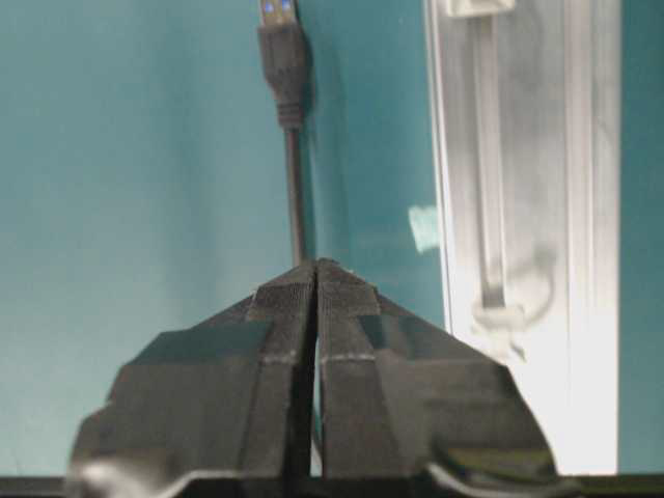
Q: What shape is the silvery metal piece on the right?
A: Long and straight, like a rail
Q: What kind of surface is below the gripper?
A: It is a plain, flat, blue-green surface.
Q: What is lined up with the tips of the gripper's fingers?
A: A dark USB cable
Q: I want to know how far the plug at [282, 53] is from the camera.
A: Approximately 232mm.
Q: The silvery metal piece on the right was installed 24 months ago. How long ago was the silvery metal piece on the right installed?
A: It was installed 24 months ago.
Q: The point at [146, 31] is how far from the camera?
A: Approximately 240mm.
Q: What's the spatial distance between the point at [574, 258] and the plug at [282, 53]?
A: Approximately 124mm.
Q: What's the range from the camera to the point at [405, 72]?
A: Approximately 243mm.
